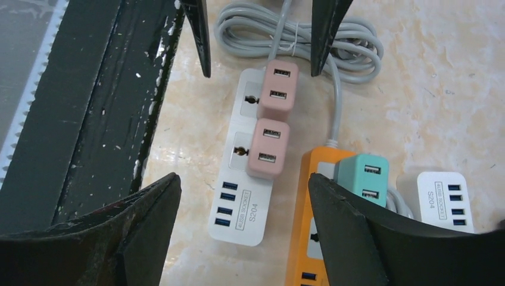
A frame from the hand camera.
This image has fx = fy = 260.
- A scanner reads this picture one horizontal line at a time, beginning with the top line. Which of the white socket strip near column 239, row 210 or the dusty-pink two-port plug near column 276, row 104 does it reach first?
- The dusty-pink two-port plug
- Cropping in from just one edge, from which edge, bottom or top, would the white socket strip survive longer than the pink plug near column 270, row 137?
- Top
